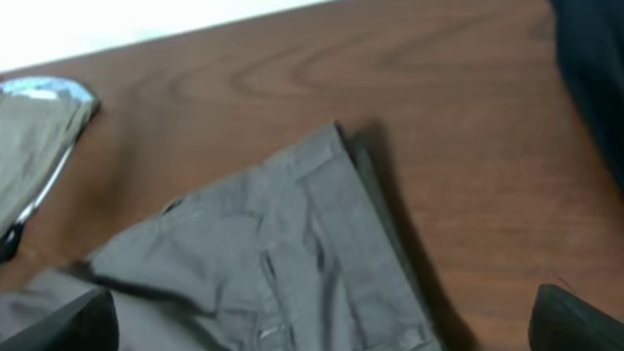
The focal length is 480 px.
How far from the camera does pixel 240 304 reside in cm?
40.6

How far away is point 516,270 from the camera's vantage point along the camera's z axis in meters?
0.316

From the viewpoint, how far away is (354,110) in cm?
45.4

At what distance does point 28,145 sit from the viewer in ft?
2.236

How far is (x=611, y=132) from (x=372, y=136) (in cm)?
18.9

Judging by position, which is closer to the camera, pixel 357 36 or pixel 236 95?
pixel 357 36

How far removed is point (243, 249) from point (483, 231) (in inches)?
7.87

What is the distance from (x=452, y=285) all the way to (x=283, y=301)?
126 millimetres

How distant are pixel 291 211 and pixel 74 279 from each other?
0.258m

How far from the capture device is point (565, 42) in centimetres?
34.3

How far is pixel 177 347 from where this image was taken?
1.288 ft

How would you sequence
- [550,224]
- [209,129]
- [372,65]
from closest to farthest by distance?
[550,224] → [372,65] → [209,129]

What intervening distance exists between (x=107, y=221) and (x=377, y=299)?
36.7 cm

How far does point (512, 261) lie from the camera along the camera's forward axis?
12.58 inches

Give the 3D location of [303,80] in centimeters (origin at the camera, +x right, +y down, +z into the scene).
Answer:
(-0.9, -10.2, 51.1)

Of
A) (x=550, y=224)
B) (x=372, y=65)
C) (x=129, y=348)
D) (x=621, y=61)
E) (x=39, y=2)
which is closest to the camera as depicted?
(x=621, y=61)

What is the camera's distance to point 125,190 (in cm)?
57.3

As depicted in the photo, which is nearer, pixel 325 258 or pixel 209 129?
pixel 325 258

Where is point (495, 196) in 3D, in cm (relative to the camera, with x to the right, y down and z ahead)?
(13.3, 1.5, 34.6)

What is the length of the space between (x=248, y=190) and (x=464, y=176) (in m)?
0.187

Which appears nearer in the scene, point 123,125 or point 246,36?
point 246,36

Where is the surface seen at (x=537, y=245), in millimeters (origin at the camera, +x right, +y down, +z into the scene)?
(149, 46, 316)

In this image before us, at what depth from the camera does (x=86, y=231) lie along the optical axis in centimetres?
57.1
